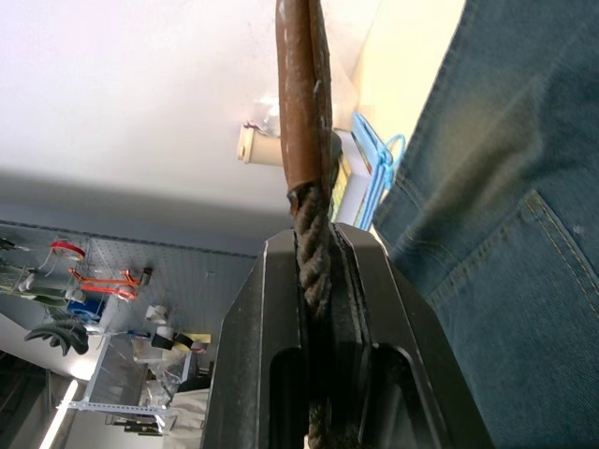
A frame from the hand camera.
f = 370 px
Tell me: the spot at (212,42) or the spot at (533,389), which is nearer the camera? spot at (533,389)
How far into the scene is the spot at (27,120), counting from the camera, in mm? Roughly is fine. 815
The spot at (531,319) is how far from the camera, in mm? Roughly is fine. 193
